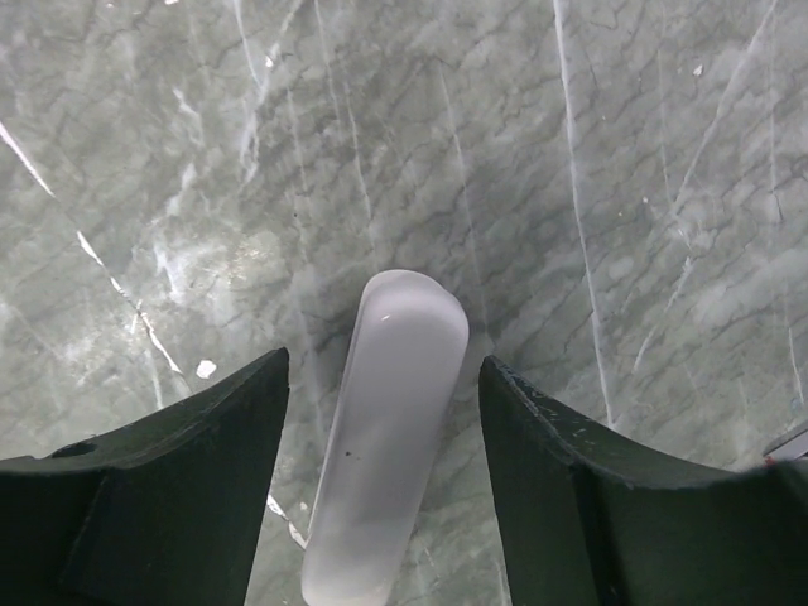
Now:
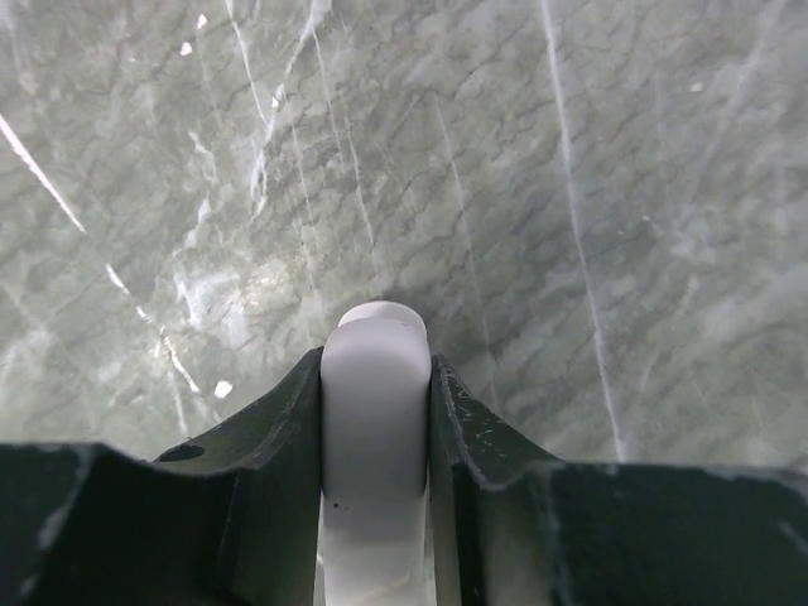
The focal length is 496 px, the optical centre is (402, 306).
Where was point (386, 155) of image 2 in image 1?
[387, 125]
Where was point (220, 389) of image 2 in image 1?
[203, 368]
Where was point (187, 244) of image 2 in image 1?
[169, 211]
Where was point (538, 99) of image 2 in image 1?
[543, 74]
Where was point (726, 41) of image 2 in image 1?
[728, 25]
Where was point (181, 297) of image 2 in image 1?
[161, 269]
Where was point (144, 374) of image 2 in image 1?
[119, 352]
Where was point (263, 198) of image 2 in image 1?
[254, 165]
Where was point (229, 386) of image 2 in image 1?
[212, 366]
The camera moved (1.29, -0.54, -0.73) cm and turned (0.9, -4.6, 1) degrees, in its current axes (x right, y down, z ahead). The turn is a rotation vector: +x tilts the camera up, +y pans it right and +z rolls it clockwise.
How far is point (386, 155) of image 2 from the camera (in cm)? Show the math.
Match in image 1: (387, 125)
Lens distortion: small
Without the rotation = (387, 125) rotated by (-0.9, 4.6, -1) degrees = (424, 134)
Disparity in x = 424 - 386 = 38 px
Pixels from centre = 424 - 402 = 22 px
Depth = (focal length * move right - pixels from centre * move ahead) / disparity = (496 * 1.29 - 22 * (-0.73)) / 38 = (639.84 - (-16.06)) / 38 = 655.9 / 38 = 17.3 cm
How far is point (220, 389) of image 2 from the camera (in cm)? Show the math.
Match in image 1: (203, 368)
Lens distortion: small
Without the rotation = (203, 368) rotated by (-0.9, 4.6, -1) degrees = (249, 377)
Disparity in x = 249 - 220 = 29 px
Pixels from centre = 249 - 402 = -153 px
Depth = (focal length * move right - pixels from centre * move ahead) / disparity = (496 * 1.29 - (-153) * (-0.73)) / 29 = (639.84 - 111.69) / 29 = 528.15 / 29 = 18.2 cm
